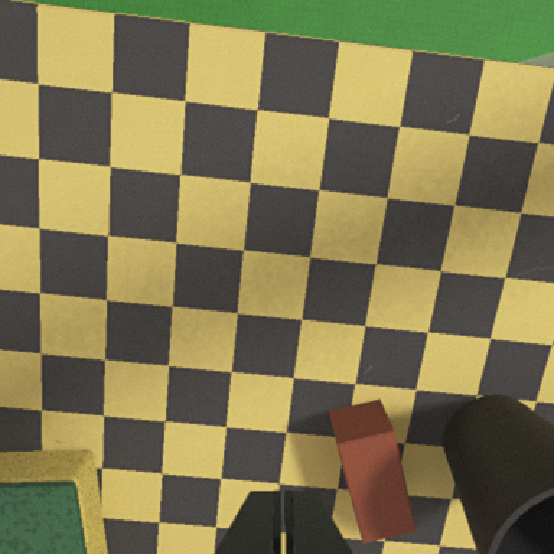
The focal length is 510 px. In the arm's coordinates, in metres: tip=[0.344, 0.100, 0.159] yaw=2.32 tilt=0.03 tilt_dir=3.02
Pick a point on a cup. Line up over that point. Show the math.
Cup: at (533, 468)
Where the gripper would land: (274, 317)
Error right in the image ≈ 0.103 m
Error up in the image ≈ -0.041 m
Image right, in the arm's axes = (cos(yaw), sin(yaw)) = (cos(2.32), sin(2.32)) = (-0.681, 0.732)
Image up, in the arm's axes = (-sin(yaw), cos(yaw)) = (-0.732, -0.681)
Move = error right × image right + error up × image up = 0.103 × (-0.681, 0.732) + (-0.041) × (-0.732, -0.681) = (-0.040, 0.103) m
New position = tip + move = (0.344, 0.100) + (-0.040, 0.103) = (0.304, 0.203) m
Length of the move = √((-0.040)² + 0.103²) = 0.110 m
Already lined up (within 0.02 m)? 0.110 ≥ 0.02, so no
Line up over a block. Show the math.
Block: at (372, 471)
Where the gripper would land: (274, 317)
Error right in the image ≈ 0.046 m
Error up in the image ≈ -0.069 m
Image right, in the arm's axes = (cos(yaw), sin(yaw)) = (cos(2.32), sin(2.32)) = (-0.681, 0.732)
Image up, in the arm's axes = (-sin(yaw), cos(yaw)) = (-0.732, -0.681)
Move = error right × image right + error up × image up = 0.046 × (-0.681, 0.732) + (-0.069) × (-0.732, -0.681) = (0.019, 0.081) m
New position = tip + move = (0.344, 0.100) + (0.019, 0.081) = (0.363, 0.181) m
Length of the move = √(0.019² + 0.081²) = 0.083 m
Already lined up (within 0.02 m)? 0.083 ≥ 0.02, so no
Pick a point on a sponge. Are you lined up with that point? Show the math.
Sponge: at (29, 504)
Where the gripper would land: (274, 317)
Error right in the image ≈ -0.123 m
Error up in the image ≈ -0.084 m
Image right, in the arm's axes = (cos(yaw), sin(yaw)) = (cos(2.32), sin(2.32)) = (-0.681, 0.732)
Image up, in the arm's axes = (-sin(yaw), cos(yaw)) = (-0.732, -0.681)
Move = error right × image right + error up × image up = -0.123 × (-0.681, 0.732) + (-0.084) × (-0.732, -0.681) = (0.145, -0.033) m
New position = tip + move = (0.344, 0.100) + (0.145, -0.033) = (0.489, 0.067) m
Length of the move = √(0.145² + (-0.033)²) = 0.149 m
Lined up (within 0.02 m)? 0.149 ≥ 0.02, so no
